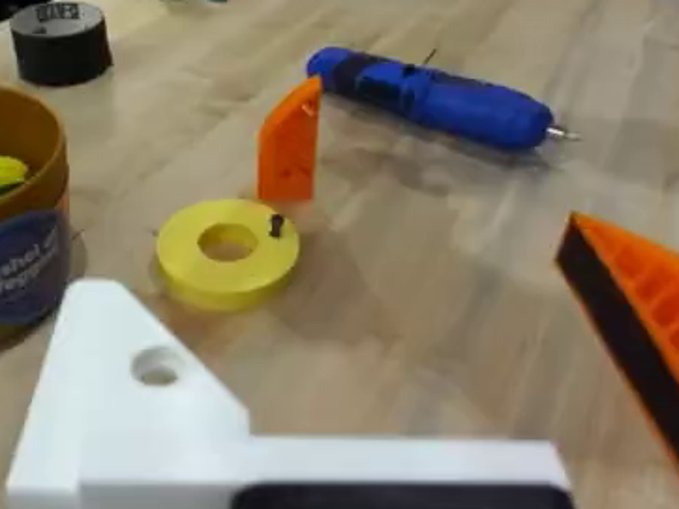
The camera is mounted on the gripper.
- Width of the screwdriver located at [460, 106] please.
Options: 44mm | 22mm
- 44mm
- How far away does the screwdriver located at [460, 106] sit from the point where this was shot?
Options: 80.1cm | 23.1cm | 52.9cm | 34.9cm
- 52.9cm
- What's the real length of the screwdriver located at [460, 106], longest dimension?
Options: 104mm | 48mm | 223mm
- 223mm
